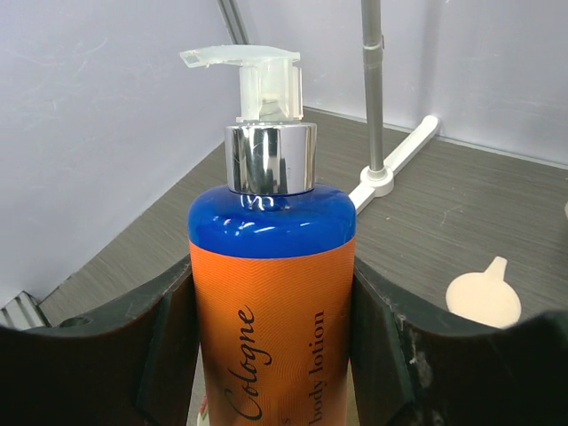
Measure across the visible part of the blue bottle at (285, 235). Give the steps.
Physical size ≈ 5.0 cm
Edge pixels: (189, 239), (354, 233)
Size in the image = √((354 - 189)² + (239 - 233)²) = 165 px
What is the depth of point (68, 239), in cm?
72.2
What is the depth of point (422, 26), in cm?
56.4
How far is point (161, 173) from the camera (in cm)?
82.6
